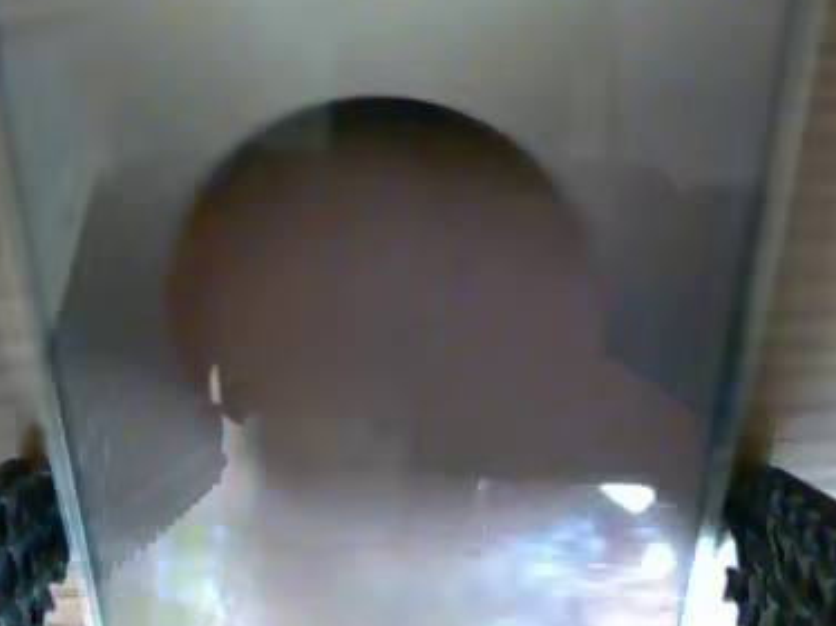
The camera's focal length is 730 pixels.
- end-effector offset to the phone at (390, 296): Left by 0.2 cm / up by 3.0 cm / forward by 0.3 cm.
